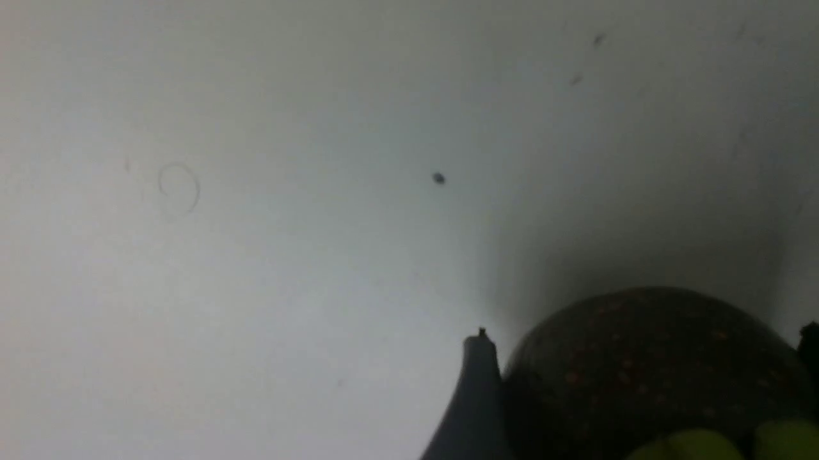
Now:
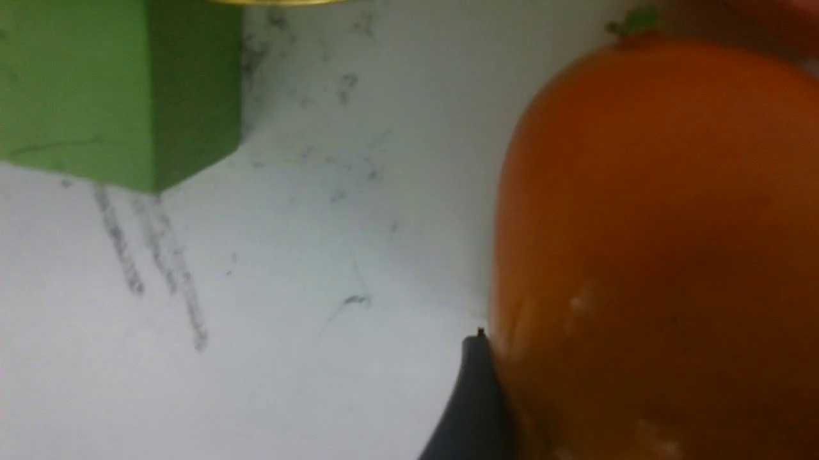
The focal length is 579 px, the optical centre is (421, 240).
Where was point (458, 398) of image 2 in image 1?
on the gripper
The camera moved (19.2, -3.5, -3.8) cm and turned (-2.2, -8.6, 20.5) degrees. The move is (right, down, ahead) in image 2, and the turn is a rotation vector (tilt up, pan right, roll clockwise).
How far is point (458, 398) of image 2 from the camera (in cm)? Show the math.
Same point in image 1: it moves with the camera, so can't triangulate
Estimated depth ≈ 9.1 cm
